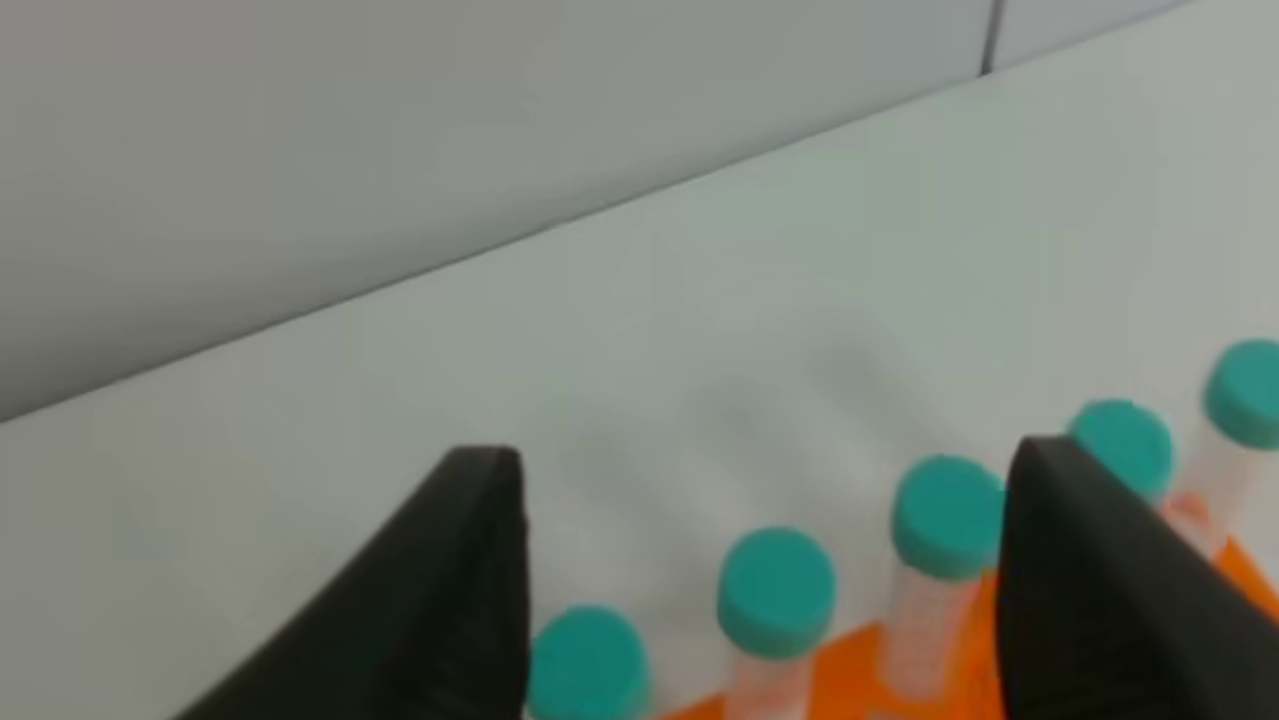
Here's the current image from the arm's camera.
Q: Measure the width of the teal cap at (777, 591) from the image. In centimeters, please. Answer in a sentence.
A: The width of the teal cap at (777, 591) is 2cm.
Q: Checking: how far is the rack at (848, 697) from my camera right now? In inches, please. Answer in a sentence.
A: The camera sees the rack at (848, 697) at a depth of 12in.
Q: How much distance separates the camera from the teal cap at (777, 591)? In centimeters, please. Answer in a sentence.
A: Seen from the camera, the teal cap at (777, 591) lies at a depth of 24cm.
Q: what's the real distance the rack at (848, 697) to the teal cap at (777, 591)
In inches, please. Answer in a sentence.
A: Measured point to point, the rack at (848, 697) and the teal cap at (777, 591) are 3in apart.
